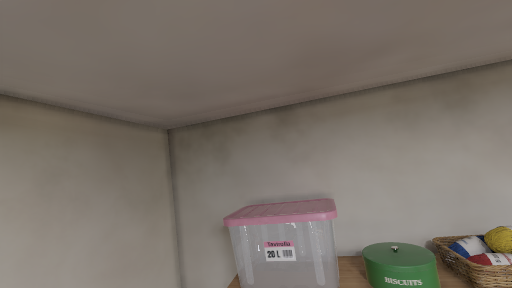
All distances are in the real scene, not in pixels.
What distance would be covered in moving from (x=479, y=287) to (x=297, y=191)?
24.02 inches

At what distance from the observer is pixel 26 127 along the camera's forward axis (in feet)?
2.064

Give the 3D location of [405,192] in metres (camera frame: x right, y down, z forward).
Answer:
(0.604, 0.196, 0.908)

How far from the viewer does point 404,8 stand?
0.459 metres

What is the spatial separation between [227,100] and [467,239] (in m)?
0.941

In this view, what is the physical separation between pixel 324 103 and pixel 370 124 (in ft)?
0.700

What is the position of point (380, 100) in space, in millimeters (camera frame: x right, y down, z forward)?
(531, -185, 959)

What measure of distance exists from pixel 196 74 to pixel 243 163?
565 mm

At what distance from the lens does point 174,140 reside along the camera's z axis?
1216mm

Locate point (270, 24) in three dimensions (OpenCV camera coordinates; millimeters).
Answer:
(29, -240, 452)

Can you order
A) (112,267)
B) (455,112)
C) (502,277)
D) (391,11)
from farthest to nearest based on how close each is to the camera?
1. (455,112)
2. (112,267)
3. (502,277)
4. (391,11)

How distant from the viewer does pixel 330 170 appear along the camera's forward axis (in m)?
0.991

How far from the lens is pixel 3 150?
575mm

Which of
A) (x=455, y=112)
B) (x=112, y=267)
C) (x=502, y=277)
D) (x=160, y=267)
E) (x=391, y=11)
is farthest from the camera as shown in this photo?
(x=160, y=267)

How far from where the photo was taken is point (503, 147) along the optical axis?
0.835 m

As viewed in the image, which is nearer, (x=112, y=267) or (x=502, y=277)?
(x=502, y=277)

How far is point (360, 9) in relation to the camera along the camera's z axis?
443mm

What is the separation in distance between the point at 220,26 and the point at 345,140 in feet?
2.446

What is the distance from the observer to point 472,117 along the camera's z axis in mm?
867

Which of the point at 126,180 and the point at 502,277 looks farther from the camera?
the point at 126,180

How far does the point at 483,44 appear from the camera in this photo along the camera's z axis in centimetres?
68.3

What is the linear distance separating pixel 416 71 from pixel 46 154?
1.270m
